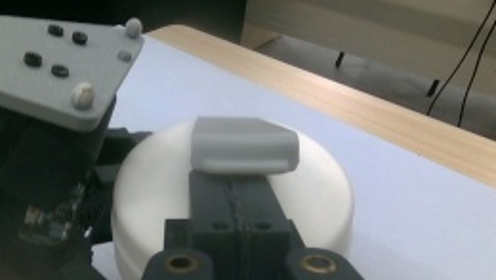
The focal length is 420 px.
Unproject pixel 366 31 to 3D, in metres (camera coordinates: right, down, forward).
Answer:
(0.388, -0.358, 1.482)

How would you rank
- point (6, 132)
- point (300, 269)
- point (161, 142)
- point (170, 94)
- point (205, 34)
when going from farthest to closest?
point (205, 34) → point (170, 94) → point (161, 142) → point (6, 132) → point (300, 269)

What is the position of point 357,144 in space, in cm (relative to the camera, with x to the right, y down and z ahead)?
(8.9, 0.4, 36.1)

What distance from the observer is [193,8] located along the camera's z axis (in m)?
1.162

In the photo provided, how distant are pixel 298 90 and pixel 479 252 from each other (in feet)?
0.831

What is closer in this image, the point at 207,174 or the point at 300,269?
the point at 300,269

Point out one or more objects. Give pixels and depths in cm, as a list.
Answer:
- box [315,193]: 12.1 cm

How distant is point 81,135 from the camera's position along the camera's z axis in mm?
107

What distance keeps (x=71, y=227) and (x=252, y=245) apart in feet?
0.244

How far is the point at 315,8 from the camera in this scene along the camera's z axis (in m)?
1.544

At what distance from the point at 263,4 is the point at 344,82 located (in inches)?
20.80

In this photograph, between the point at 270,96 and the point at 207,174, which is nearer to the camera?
the point at 207,174

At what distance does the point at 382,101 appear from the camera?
46.8 cm

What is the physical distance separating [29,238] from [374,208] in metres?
0.240

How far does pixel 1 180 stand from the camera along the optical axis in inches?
4.14

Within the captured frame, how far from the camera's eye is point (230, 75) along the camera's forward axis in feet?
1.463

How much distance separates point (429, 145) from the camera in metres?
0.409

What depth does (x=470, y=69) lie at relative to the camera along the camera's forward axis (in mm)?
1365
